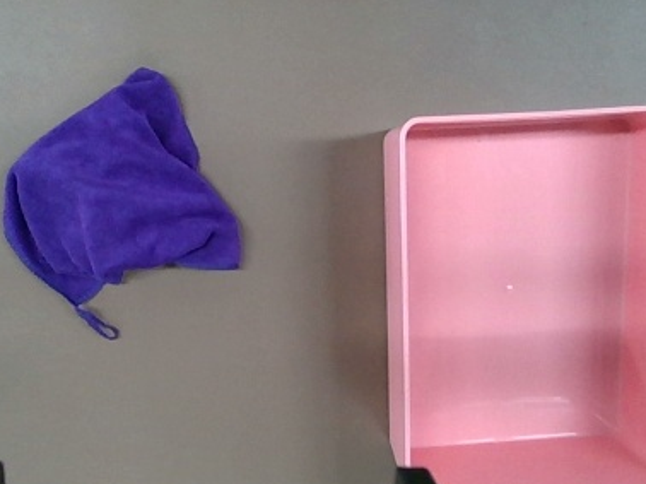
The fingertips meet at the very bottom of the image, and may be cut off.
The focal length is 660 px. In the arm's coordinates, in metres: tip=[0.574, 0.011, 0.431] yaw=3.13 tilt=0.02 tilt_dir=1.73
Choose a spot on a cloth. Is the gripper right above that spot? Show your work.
Cloth: at (118, 194)
Spot straight below the gripper: (231, 239)
Error right in the picture ≈ -0.094 m
Error up in the picture ≈ 0.042 m
Picture right, in the arm's axes = (cos(yaw), sin(yaw)) = (cos(3.13), sin(3.13)) = (-1.000, 0.012)
Picture up, in the arm's axes = (-sin(yaw), cos(yaw)) = (-0.012, -1.000)
Move = error right × picture right + error up × picture up = -0.094 × (-1.000, 0.012) + 0.042 × (-0.012, -1.000) = (0.093, -0.043) m
New position = tip + move = (0.574, 0.011) + (0.093, -0.043) = (0.667, -0.032) m
Distance to move = √(0.093² + (-0.043)²) = 0.102 m
Lined up (within 0.02 m)? 0.102 ≥ 0.02, so no
